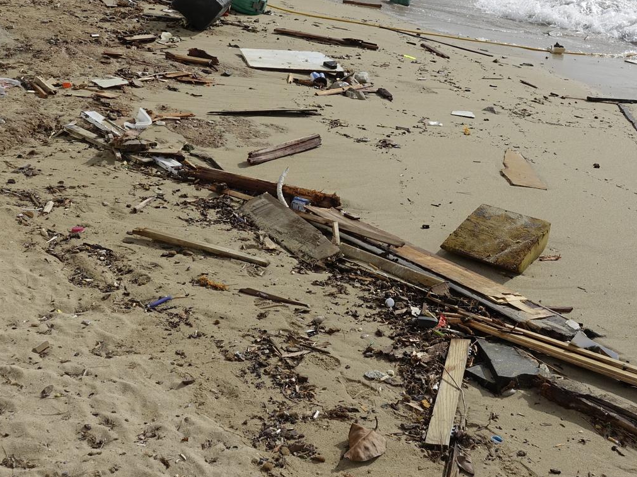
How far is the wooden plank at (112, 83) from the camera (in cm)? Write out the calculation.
Endpoints: (93, 84), (130, 81)
Actual size ≈ 35.9 cm
Size in the image = √((130 - 93)² + (84 - 81)²) = 37 px
Focal length ≈ 800 px
Depth = focal length × actual size / size in the image = 800 × 35.9 / 37 = 776.2 cm
